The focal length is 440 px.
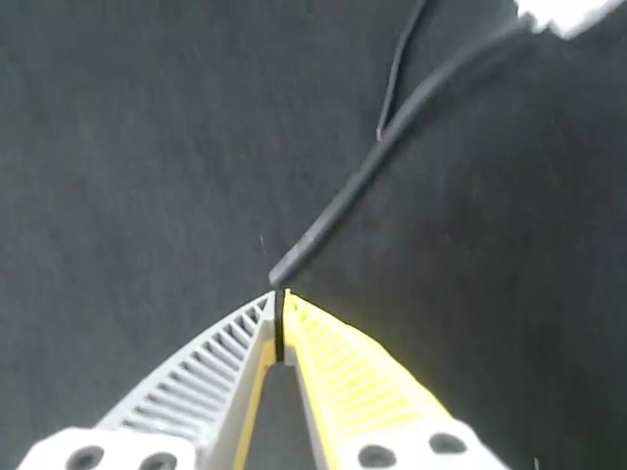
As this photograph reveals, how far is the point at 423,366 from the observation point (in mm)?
137

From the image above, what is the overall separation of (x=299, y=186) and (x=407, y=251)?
42 millimetres

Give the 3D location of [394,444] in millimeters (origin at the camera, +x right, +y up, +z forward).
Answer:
(15, -35, 72)

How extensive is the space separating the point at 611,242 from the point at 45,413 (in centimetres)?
18.8

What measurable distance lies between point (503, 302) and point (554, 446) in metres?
0.04

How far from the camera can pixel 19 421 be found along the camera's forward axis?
14.3cm

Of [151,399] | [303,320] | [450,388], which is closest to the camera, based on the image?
[151,399]

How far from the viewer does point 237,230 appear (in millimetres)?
151

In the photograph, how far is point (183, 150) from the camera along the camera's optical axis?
0.524 feet

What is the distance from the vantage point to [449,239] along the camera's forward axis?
0.476ft

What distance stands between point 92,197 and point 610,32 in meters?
0.19

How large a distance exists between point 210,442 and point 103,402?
85mm

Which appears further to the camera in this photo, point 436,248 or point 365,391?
point 436,248

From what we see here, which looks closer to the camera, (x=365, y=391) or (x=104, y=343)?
(x=365, y=391)

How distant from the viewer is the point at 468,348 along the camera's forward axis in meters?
0.14

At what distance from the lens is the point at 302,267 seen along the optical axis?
146 millimetres

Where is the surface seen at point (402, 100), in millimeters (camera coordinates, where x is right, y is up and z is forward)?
(35, 46, 158)

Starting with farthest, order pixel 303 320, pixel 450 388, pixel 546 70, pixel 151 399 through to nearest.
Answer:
1. pixel 546 70
2. pixel 450 388
3. pixel 303 320
4. pixel 151 399

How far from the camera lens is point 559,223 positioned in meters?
0.14

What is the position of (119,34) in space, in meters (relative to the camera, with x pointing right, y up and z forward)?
(-0.072, 0.076, 0.174)

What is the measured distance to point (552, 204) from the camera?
14.5cm

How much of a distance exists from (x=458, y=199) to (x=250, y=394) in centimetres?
9.3

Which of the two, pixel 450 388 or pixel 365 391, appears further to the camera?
pixel 450 388
